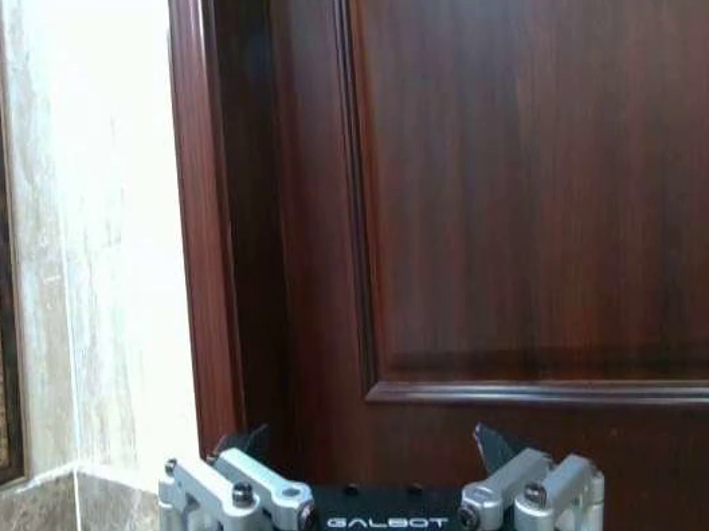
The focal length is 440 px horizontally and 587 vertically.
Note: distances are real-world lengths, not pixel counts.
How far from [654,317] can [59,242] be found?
0.953m

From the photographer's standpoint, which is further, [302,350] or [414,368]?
[302,350]

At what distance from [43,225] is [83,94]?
0.662 ft

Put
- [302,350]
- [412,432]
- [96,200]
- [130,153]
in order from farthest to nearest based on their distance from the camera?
[96,200]
[130,153]
[302,350]
[412,432]

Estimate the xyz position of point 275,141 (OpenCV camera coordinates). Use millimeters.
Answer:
(-117, -138, 653)

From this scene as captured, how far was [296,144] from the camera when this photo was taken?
639 mm

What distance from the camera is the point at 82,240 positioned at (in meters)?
0.789

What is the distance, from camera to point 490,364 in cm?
49.2

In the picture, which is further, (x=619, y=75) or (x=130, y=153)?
(x=130, y=153)

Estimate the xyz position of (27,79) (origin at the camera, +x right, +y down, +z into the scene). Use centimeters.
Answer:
(-61.1, -26.0, 81.6)

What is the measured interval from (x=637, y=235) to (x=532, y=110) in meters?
0.139

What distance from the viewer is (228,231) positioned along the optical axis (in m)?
0.576

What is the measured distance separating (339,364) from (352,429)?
0.070 meters

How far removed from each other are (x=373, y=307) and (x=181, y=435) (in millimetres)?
324

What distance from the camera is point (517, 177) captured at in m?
0.474

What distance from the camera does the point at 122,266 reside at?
28.34 inches

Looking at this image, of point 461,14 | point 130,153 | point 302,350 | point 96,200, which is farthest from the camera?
point 96,200

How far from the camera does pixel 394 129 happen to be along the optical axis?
554mm

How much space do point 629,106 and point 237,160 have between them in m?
0.455

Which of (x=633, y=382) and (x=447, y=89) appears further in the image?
(x=447, y=89)

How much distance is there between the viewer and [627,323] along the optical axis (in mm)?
420

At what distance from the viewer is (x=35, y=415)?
75.9 centimetres

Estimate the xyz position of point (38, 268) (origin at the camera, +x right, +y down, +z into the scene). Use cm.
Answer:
(-58.2, 0.5, 79.2)
